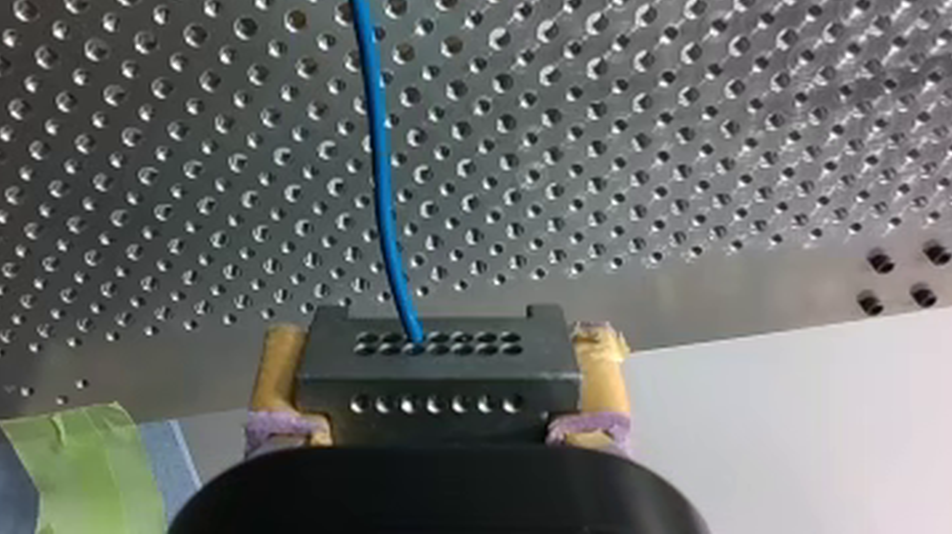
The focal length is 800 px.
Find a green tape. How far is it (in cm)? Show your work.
Pixel: (78, 447)
Opposite edges: (35, 484), (150, 465)
Span in the image = √((150 − 35)² + (484 − 465)²) = 117 px
Real span ≈ 7.0 cm
Depth = focal length × real span / span in the image = 800 × 7.0 / 117 = 47.9 cm
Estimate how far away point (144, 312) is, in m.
0.401
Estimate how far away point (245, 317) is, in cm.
40.8
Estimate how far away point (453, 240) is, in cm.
39.0
